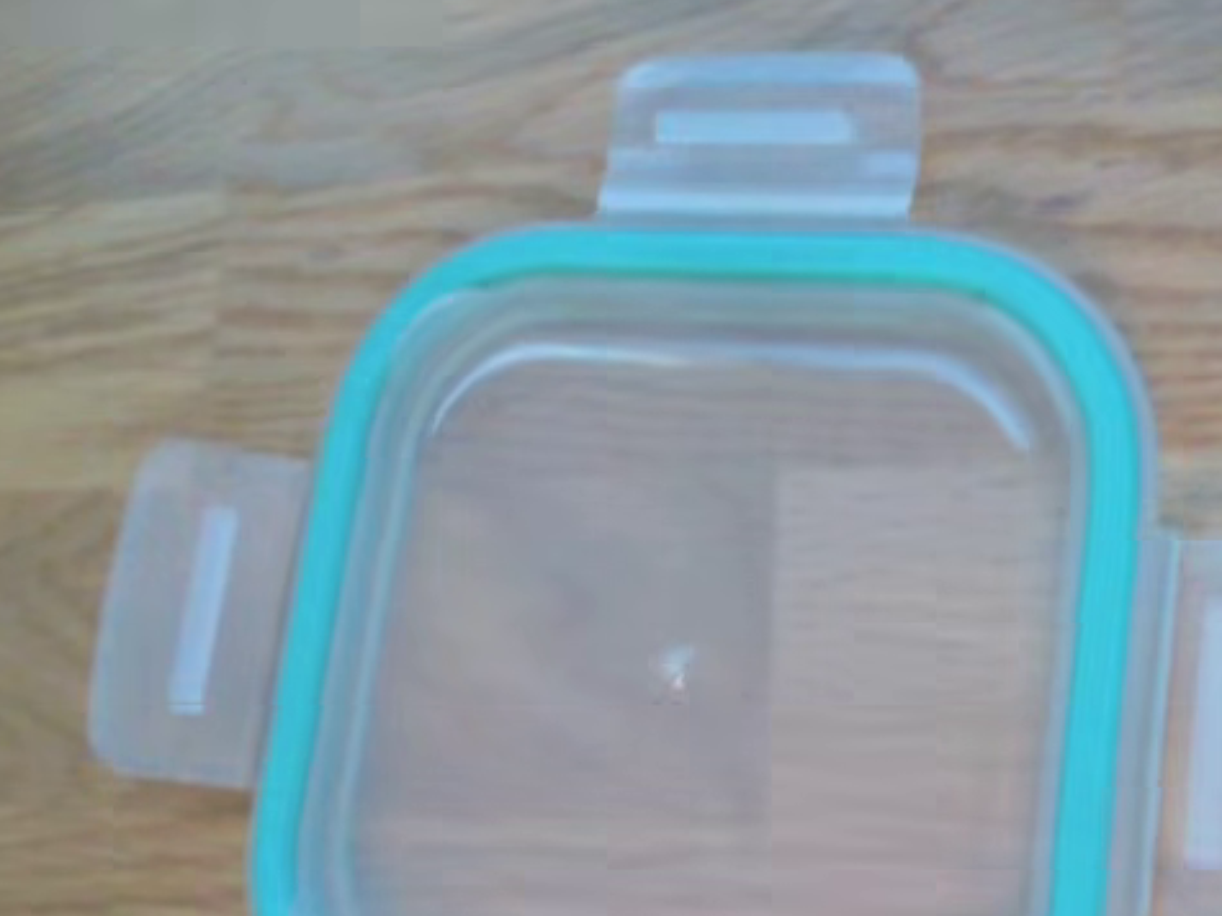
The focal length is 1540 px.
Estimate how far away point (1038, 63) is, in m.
0.227
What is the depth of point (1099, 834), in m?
0.197
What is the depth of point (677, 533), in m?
0.229
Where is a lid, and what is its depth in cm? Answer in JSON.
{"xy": [724, 742], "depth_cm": 22.0}
